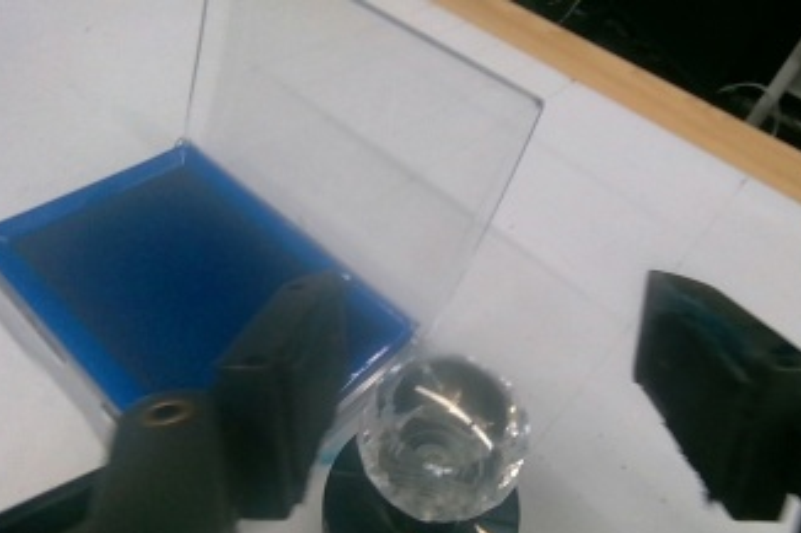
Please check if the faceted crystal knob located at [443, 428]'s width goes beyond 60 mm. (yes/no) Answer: No.
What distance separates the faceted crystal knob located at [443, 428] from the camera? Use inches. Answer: 4.0
